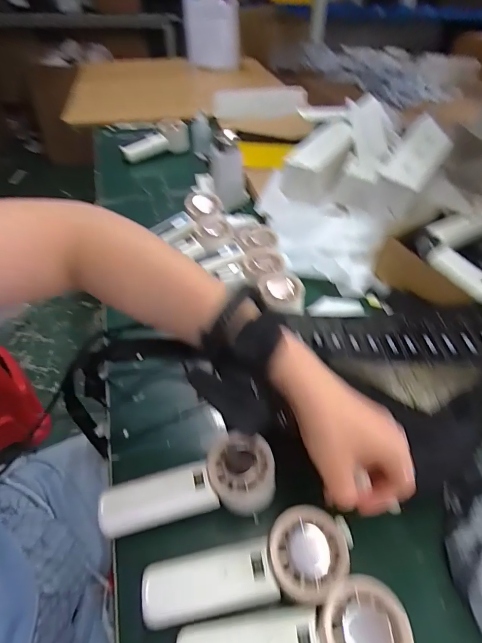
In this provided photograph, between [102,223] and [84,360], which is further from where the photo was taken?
[84,360]

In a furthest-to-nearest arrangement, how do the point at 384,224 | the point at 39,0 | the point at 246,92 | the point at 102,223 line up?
the point at 39,0, the point at 246,92, the point at 384,224, the point at 102,223

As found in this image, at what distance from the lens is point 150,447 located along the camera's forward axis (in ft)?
1.321

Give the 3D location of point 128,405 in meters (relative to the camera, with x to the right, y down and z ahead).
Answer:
(-0.128, 0.095, 0.434)

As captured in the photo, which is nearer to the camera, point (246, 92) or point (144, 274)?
point (144, 274)

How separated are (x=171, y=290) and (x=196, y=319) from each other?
28 millimetres

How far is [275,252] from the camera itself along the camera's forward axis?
0.547m

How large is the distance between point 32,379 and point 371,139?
1.239 metres

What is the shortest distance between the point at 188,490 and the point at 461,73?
158.8cm

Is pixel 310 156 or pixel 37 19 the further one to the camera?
pixel 37 19

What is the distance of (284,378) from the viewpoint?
0.260 meters

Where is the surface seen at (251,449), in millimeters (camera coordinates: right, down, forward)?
(9, 116, 345)

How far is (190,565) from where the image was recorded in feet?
0.991

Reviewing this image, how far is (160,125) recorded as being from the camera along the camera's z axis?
0.858m

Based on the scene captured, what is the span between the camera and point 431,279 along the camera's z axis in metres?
0.483

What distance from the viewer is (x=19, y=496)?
477 millimetres

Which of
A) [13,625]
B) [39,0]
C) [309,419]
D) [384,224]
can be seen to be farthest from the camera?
[39,0]

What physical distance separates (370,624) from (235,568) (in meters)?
0.101

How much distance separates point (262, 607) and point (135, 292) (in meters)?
0.253

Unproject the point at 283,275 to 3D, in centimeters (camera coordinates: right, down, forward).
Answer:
(5.6, -6.1, 50.8)

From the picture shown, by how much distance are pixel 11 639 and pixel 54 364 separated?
109.8 cm

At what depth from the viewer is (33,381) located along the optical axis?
51.13 inches

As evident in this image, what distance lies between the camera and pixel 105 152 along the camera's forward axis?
877 mm
